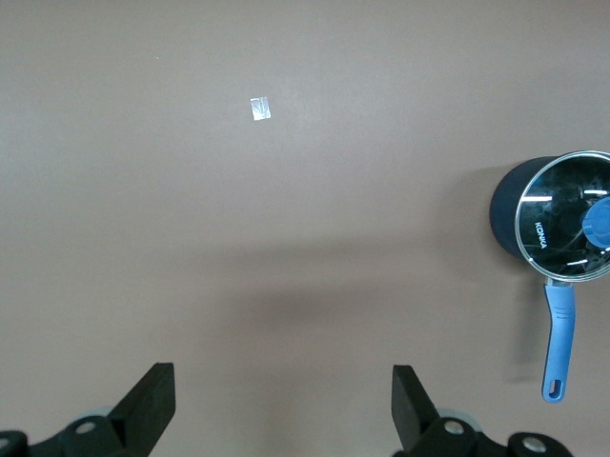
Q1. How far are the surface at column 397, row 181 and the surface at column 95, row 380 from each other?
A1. roughly 581mm

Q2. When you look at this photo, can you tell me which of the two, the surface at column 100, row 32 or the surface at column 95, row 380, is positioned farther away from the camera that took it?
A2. I'd go with the surface at column 95, row 380.

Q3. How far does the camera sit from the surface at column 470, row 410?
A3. It's about 610mm away.

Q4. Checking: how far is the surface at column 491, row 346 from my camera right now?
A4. 591mm, roughly.

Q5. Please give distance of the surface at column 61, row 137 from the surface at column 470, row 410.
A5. Straight line: 771mm.

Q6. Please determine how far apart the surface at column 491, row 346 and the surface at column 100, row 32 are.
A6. Estimated: 750mm.

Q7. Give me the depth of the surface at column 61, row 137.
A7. Somewhere near 536mm.

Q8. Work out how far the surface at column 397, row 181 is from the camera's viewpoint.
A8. 546mm.

